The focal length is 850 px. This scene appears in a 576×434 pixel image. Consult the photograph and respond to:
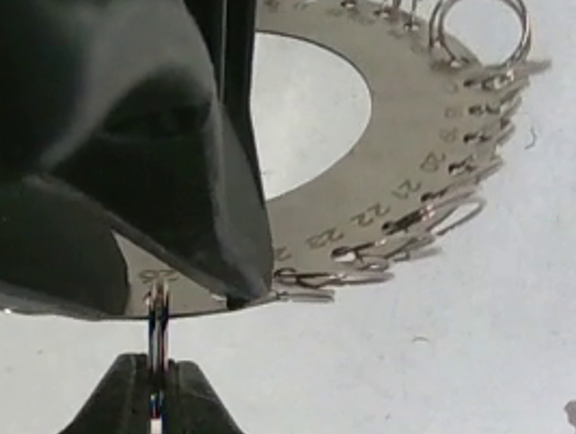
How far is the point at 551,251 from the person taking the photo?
362 millimetres

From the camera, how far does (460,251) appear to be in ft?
1.177

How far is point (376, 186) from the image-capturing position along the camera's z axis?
7.00 inches

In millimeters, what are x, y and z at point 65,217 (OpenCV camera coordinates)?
(-35, 0, 130)

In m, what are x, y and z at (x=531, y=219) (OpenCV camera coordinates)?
(0.095, 0.001, 0.350)

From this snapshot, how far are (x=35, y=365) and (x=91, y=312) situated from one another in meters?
0.274

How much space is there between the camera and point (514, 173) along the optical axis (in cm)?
33.6

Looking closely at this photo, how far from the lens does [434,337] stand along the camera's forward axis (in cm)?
39.0

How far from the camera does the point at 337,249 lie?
167 millimetres

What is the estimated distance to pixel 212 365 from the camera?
393 mm

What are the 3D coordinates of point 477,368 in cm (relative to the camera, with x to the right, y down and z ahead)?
(8.7, 7.0, 40.4)

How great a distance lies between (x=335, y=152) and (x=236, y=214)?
21.5cm

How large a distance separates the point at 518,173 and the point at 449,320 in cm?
7.9

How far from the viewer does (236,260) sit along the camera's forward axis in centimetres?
11.2

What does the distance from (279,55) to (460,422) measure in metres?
0.221

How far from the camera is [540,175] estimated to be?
33.8cm
